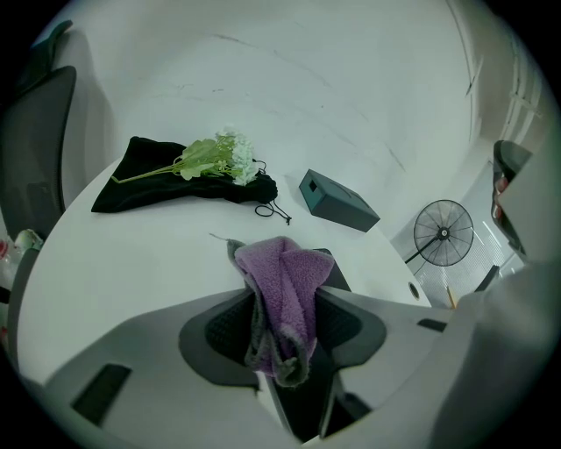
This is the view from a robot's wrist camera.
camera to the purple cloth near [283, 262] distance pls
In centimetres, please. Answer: 10.4 cm
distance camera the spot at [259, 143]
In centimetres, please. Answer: 33.9 cm
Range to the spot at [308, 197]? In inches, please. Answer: 14.1 in
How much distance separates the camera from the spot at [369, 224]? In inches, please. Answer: 15.1 in
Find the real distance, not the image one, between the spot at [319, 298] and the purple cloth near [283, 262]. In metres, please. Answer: 0.039 m
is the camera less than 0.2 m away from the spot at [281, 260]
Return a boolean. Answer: True
